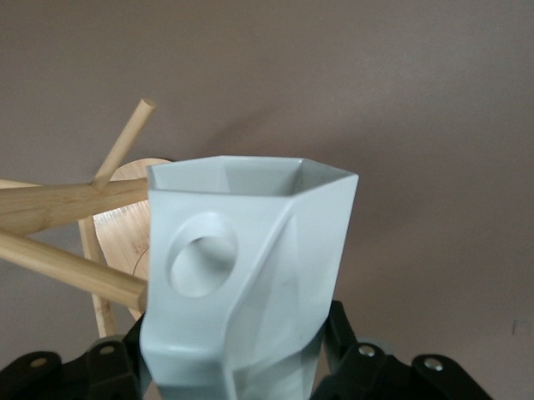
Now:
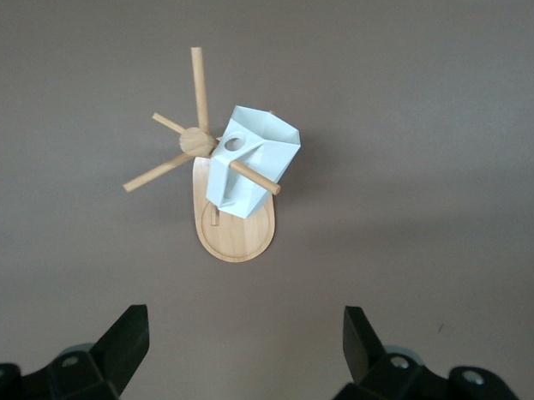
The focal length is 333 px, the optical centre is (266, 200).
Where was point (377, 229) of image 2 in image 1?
[387, 224]
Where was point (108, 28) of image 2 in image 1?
out of view
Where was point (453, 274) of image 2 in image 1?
[508, 250]
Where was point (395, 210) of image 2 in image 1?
[403, 189]
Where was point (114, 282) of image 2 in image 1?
out of view
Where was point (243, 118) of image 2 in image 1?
moved
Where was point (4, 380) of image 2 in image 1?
on the gripper
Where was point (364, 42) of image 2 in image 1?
out of view
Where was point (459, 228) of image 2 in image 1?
[497, 185]
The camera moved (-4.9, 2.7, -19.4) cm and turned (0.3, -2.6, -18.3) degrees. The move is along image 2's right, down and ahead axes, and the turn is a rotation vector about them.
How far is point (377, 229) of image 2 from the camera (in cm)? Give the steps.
In image 1: (387, 224)
Lens distortion: small
With the camera's turn undone = (387, 224) rotated by (-0.3, 2.6, 18.3) degrees = (390, 266)
Shift in y = 266 - 229 = 37 px
Pixels from centre = 266 - 200 = 66 px
Depth = (focal length * move down - pixels from centre * move ahead) / shift = (333 * 2.7 - 66 * (-19.4)) / 37 = (899.1 - (-1280.4)) / 37 = 2179.5 / 37 = 58.9 cm
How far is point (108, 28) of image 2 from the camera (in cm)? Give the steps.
In image 1: out of view, so can't triangulate
Estimated depth ≈ 55.2 cm
